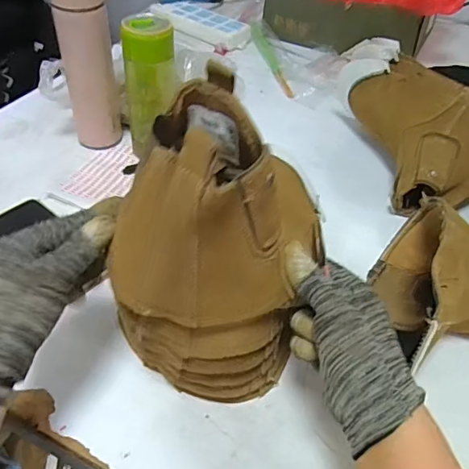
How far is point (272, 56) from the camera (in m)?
0.94
